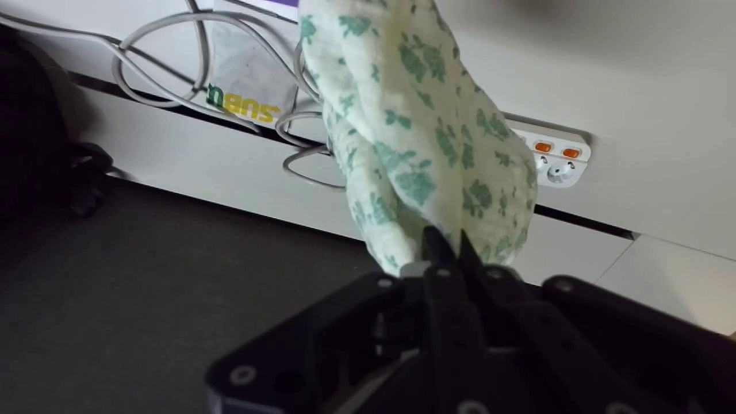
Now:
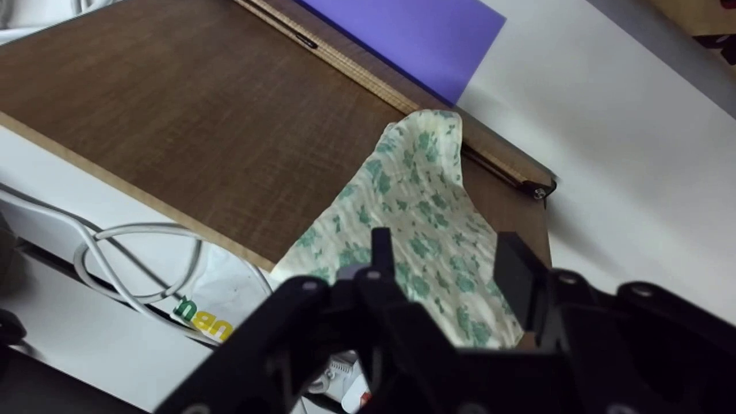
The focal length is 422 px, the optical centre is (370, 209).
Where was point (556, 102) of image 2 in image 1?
out of view
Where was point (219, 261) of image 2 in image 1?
[224, 39]
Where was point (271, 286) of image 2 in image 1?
[277, 50]
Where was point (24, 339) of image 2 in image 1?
[113, 165]
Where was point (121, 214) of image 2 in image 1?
[133, 17]
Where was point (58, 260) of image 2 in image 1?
[105, 84]
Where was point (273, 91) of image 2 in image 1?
out of view
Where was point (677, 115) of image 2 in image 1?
out of view
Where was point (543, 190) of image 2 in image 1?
out of view
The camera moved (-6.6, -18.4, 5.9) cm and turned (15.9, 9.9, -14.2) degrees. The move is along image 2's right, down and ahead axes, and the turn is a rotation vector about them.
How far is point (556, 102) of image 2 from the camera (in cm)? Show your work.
In image 1: out of view, so can't triangulate
Depth ≈ 44.1 cm
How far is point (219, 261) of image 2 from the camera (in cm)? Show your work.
In image 1: (224, 39)
Lens distortion: small
Corrected for the turn = (224, 39) rotated by (-15.9, -9.9, 14.2) degrees = (186, 119)
Parallax in y = 119 - 261 = -142 px
Pixels from centre = 119 - 209 = -90 px
Depth = (focal length * move down - pixels from centre * move ahead) / parallax = (422 * (-18.4) - (-90) * 5.9) / (-142) = (-7764.8 - (-531)) / (-142) = -7233.8 / (-142) = 50.9 cm
